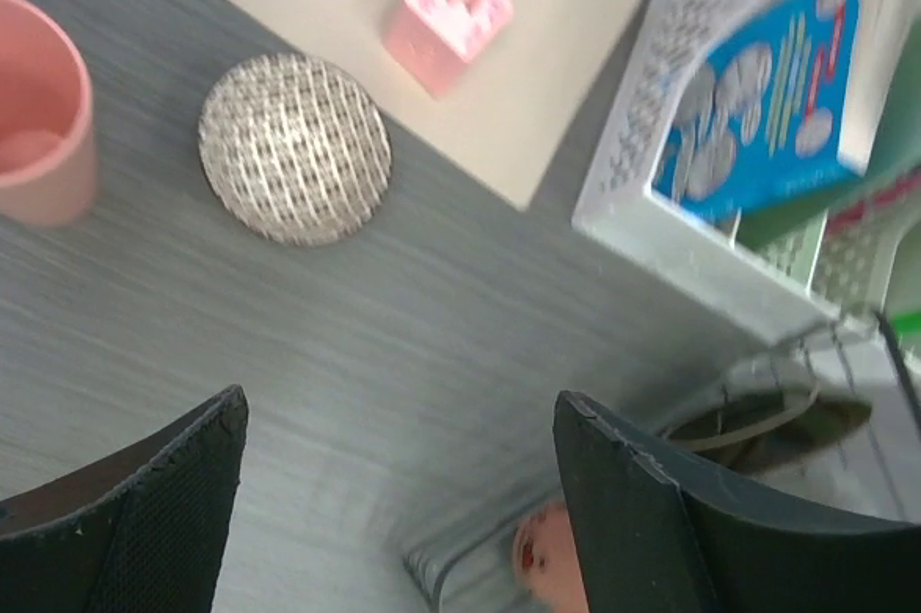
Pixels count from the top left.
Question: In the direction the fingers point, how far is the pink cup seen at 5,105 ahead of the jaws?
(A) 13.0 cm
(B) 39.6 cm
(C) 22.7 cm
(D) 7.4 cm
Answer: C

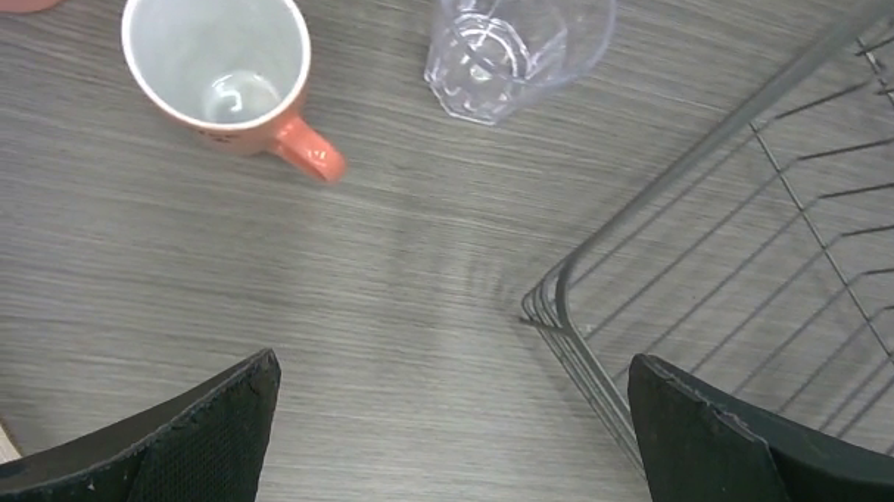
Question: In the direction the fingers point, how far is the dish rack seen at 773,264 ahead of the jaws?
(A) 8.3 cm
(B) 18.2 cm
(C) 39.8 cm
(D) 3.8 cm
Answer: B

